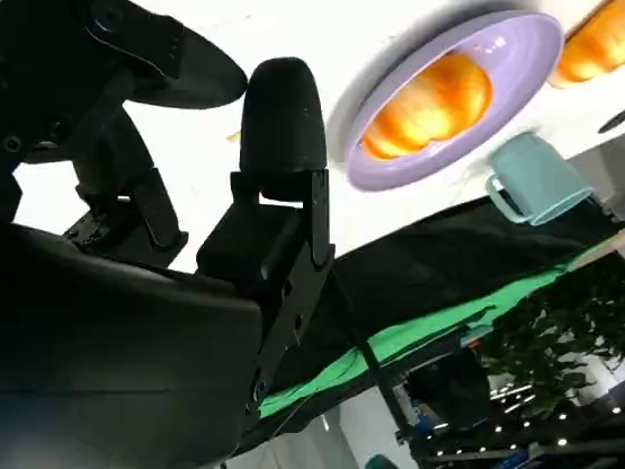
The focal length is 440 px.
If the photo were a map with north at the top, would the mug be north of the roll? no
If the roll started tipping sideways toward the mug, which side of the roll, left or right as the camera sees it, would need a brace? right
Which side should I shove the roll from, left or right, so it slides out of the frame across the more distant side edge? right
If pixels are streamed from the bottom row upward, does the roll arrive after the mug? yes
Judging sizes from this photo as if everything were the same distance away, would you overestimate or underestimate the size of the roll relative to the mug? overestimate
